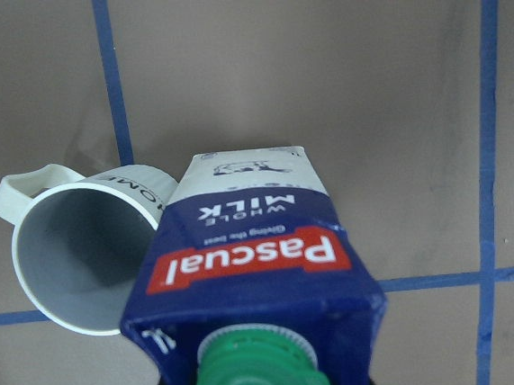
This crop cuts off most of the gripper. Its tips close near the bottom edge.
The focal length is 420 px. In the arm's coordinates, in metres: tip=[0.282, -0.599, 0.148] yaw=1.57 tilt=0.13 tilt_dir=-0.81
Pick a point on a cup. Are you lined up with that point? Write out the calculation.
Cup: pixel (85, 229)
Where the gripper would land: (264, 259)
Gap right in the picture ≈ -0.122 m
Gap up in the picture ≈ 0.028 m
Picture right, in the arm's axes = (cos(yaw), sin(yaw)) = (cos(1.57), sin(1.57)) = (0.001, 1.000)
Picture up, in the arm's axes = (-sin(yaw), cos(yaw)) = (-1.000, 0.001)
Move = gap right * picture right + gap up * picture up = -0.122 * (0.001, 1.000) + 0.028 * (-1.000, 0.001) = (-0.028, -0.122) m
Target = tip + move = (0.282, -0.599) + (-0.028, -0.122) = (0.254, -0.721) m
Length of the move = sqrt((-0.028)^2 + (-0.122)^2) = 0.125 m
Lined up (within 0.02 m)? 0.125 >= 0.02, so no
